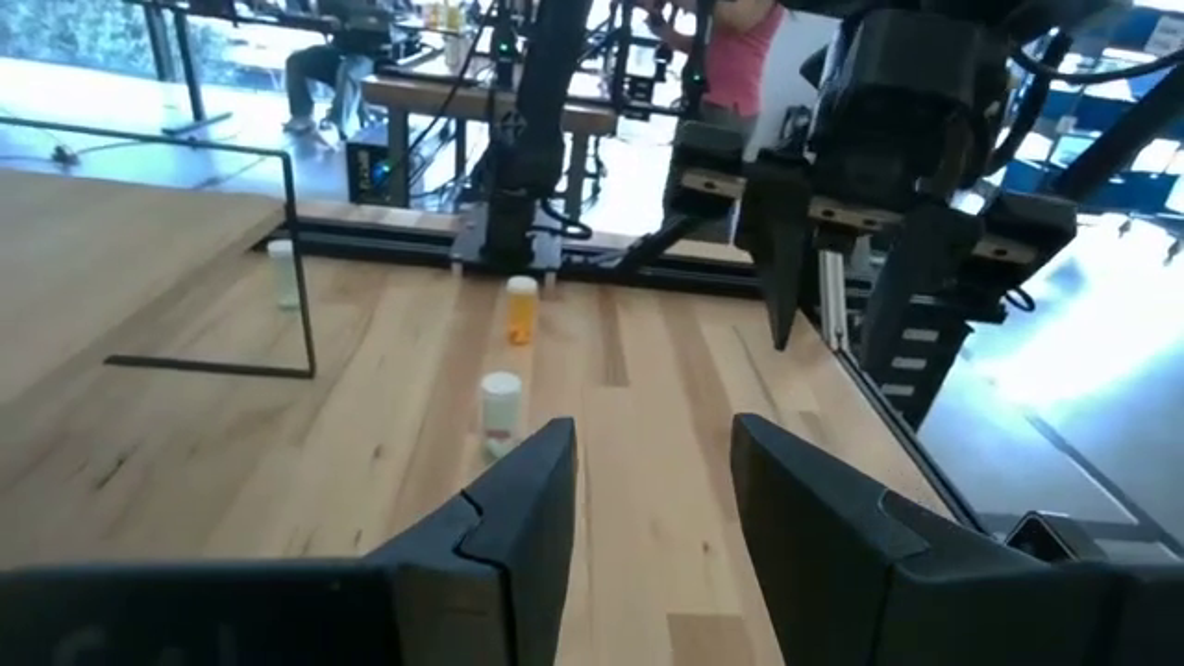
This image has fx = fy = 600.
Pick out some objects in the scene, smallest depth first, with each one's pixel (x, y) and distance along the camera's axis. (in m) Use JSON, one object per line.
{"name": "wooden workbench", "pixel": [97, 461], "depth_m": 0.382}
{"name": "white bottle", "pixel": [500, 391], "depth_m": 0.406}
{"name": "orange pill bottle", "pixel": [522, 291], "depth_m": 0.557}
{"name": "white bottle", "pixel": [282, 256], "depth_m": 0.562}

